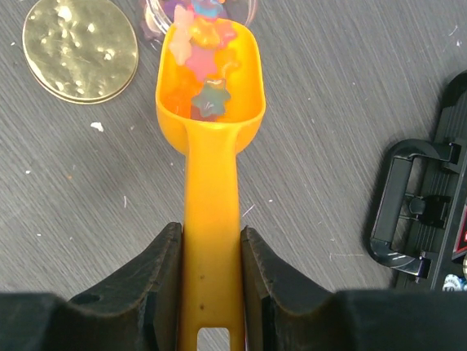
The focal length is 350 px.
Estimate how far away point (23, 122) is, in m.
0.27
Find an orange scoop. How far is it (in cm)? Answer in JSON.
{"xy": [209, 141], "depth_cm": 15.6}
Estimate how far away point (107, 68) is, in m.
0.27
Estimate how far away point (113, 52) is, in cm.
27.3
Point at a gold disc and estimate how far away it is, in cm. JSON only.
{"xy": [77, 33], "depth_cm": 26.4}
